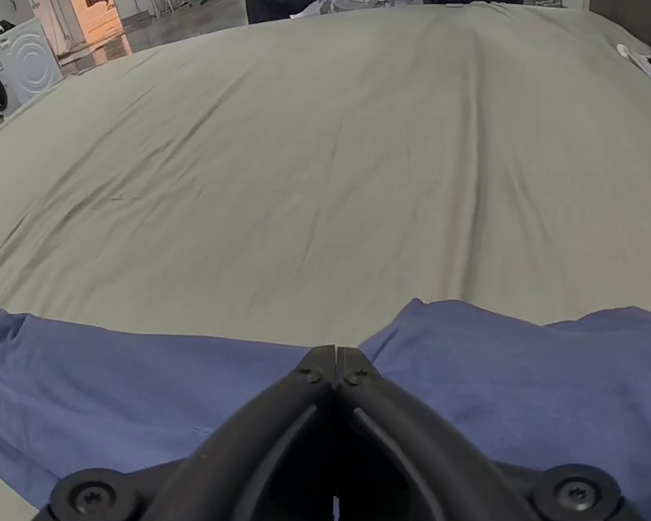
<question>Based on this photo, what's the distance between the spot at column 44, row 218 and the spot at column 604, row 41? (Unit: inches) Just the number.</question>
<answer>39.2</answer>
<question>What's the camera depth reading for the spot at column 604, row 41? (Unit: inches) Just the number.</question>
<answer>18.1</answer>
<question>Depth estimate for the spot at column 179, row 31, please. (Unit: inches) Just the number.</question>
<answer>141.3</answer>
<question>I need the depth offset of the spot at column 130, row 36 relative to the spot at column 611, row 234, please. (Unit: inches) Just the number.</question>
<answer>157.2</answer>
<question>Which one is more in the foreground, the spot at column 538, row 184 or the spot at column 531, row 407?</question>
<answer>spot at column 531, row 407</answer>
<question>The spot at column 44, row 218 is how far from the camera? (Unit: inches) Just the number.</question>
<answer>13.6</answer>
